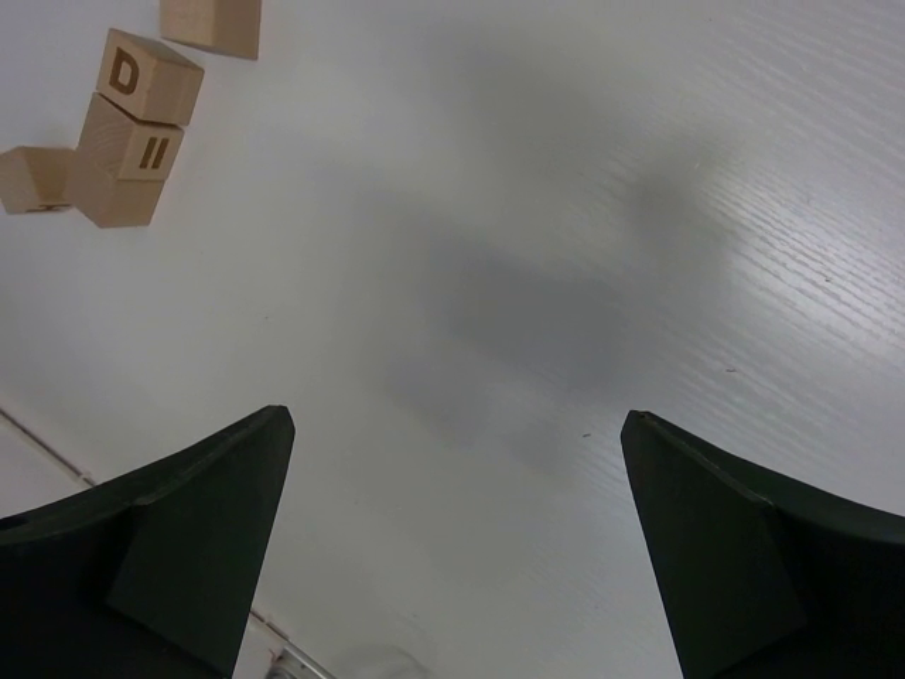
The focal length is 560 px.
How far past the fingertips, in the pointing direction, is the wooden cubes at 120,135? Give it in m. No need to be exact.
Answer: 0.17 m.
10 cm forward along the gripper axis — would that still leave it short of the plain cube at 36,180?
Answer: Yes.
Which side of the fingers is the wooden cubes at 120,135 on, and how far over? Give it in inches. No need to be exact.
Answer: Left by 6 in.
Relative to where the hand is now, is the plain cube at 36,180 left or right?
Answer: Left.
